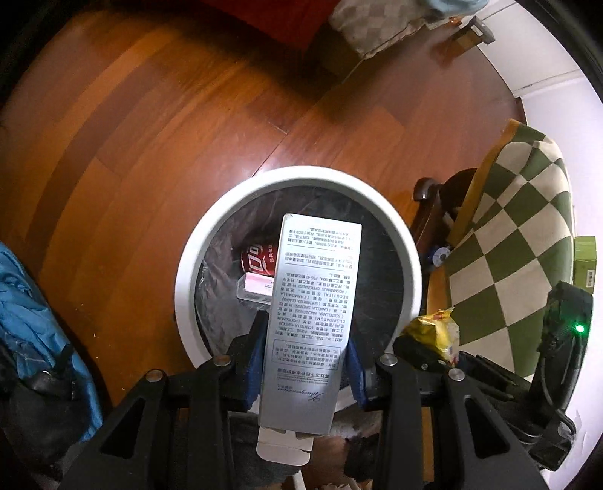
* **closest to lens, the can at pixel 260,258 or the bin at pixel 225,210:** bin
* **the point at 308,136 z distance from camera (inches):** 18.9
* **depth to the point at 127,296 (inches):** 14.6
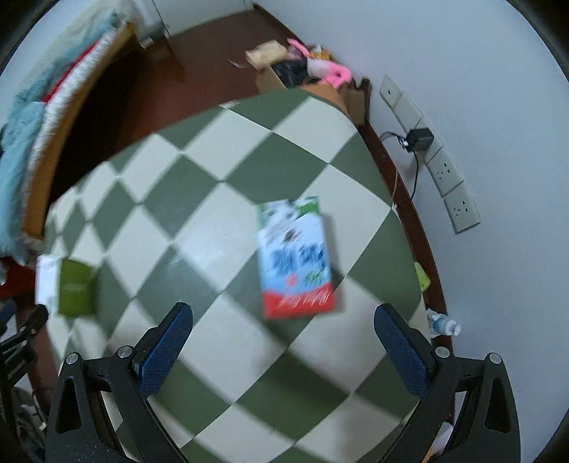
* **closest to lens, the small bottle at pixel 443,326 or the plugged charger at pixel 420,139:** plugged charger
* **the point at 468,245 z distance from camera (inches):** 14.0
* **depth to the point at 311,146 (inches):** 8.3
